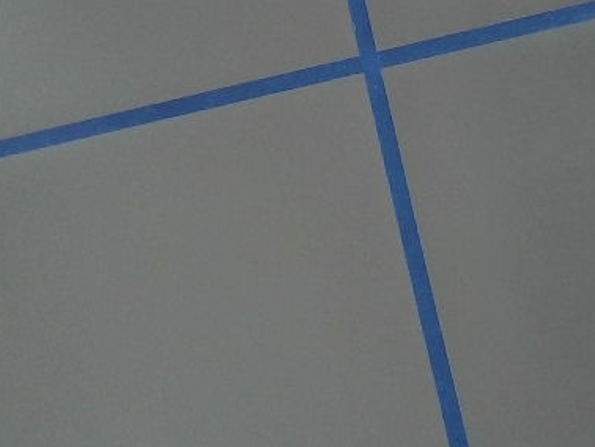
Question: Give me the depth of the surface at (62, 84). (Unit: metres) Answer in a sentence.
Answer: Its depth is about 0.429 metres.

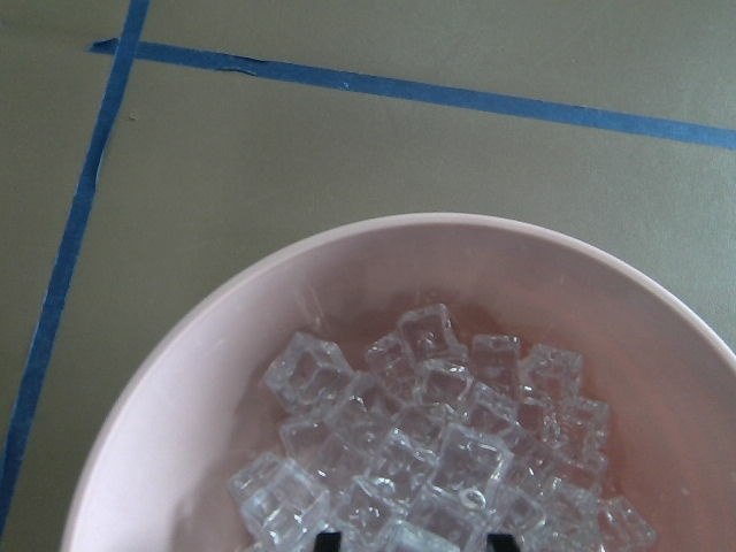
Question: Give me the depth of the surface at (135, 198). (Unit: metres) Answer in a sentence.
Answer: Its depth is about 0.258 metres.

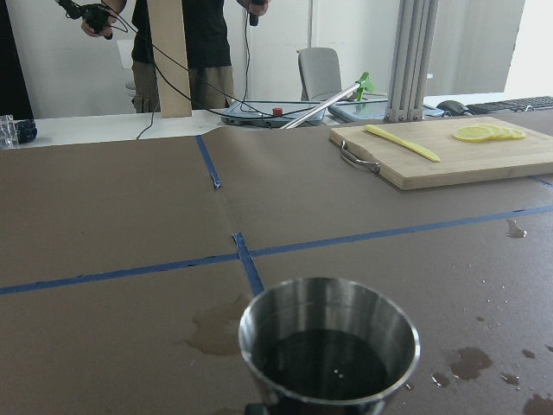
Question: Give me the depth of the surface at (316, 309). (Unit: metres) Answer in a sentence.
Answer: Its depth is about 0.193 metres.

